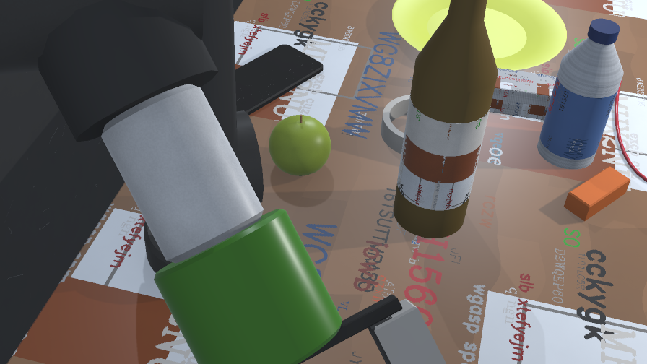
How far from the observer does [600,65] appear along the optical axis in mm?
882

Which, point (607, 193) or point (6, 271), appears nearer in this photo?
point (607, 193)

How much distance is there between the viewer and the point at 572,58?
0.90m

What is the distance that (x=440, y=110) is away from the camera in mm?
764

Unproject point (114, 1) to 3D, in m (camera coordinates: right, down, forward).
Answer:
(-0.083, -0.071, 0.334)

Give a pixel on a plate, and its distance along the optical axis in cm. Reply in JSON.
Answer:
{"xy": [506, 24], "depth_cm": 118.5}

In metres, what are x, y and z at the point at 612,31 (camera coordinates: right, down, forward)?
(0.297, -0.155, 0.869)

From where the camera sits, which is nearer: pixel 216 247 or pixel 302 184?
pixel 216 247

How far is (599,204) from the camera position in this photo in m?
0.90

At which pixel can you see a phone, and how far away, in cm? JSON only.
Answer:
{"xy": [272, 76], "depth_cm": 105.5}

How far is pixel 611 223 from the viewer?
0.90 m

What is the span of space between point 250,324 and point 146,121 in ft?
0.30

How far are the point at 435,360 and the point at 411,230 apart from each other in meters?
0.51

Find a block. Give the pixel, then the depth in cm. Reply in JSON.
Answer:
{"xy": [596, 193], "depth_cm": 90.1}

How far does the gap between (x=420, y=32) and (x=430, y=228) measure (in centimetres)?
38.2

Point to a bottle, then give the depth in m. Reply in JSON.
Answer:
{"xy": [582, 99], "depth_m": 0.901}

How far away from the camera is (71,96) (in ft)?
1.12

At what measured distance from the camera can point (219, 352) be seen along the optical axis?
0.34 metres

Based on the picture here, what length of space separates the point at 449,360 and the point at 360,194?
22.7 centimetres

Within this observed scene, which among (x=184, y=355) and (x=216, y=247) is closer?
(x=216, y=247)

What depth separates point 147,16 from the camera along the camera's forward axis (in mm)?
340
